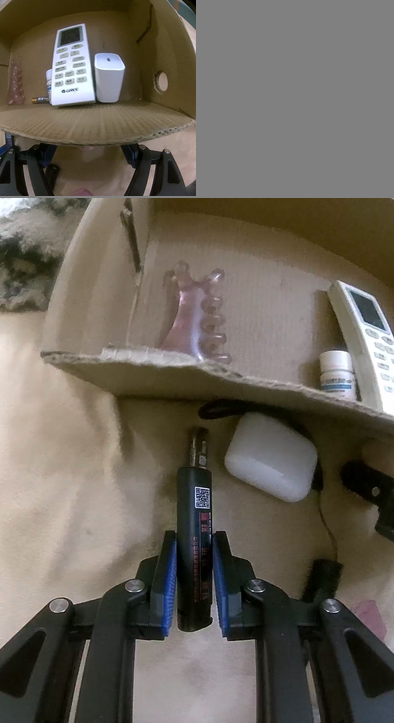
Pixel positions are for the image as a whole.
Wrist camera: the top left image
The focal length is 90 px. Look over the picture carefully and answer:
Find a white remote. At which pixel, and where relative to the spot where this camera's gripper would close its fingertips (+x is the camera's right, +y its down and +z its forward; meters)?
(72, 68), offset (-0.011, -0.072, -0.050)

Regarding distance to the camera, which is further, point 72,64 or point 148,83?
point 148,83

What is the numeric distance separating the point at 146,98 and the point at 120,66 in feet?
0.192

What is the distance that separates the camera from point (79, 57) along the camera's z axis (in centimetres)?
7.8

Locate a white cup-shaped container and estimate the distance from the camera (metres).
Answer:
[109, 78], 0.075 metres

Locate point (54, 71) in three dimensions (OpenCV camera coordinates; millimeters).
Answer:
(-40, -26, 78)

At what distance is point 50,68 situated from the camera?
0.116 m

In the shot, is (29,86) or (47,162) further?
(29,86)

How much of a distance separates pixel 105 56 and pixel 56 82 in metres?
0.051

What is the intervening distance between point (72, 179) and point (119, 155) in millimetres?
73

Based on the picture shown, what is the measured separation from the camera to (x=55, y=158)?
96mm

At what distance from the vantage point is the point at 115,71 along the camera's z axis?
71mm

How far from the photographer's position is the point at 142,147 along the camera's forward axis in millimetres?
71

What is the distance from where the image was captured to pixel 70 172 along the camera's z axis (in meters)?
0.090

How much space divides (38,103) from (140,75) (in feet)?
0.474

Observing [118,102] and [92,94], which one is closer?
[92,94]

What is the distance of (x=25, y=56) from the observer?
0.116 metres

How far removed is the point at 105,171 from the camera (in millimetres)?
89

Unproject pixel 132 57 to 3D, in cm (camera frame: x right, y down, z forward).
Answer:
(4.7, -5.6, 11.1)

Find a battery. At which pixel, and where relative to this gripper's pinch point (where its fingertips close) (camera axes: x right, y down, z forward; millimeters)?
[40,99], offset (-70, -44, -14)
